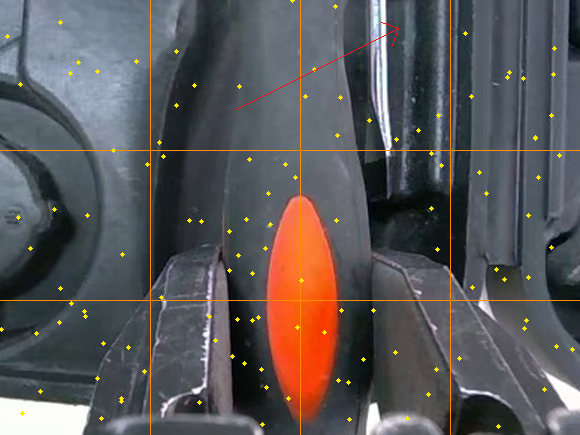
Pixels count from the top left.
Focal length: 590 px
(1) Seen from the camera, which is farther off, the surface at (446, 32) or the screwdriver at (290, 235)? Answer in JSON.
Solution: {"value": "surface at (446, 32)"}
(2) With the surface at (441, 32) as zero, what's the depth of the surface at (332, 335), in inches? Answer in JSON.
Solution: {"value_in": -1.6}
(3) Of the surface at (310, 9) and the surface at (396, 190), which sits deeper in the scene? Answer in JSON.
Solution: {"value": "surface at (396, 190)"}
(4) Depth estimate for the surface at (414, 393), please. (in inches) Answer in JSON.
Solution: {"value_in": 2.8}
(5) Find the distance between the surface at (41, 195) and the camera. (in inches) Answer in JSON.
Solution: {"value_in": 4.5}
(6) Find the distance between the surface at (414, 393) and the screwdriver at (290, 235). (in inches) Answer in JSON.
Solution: {"value_in": 1.1}
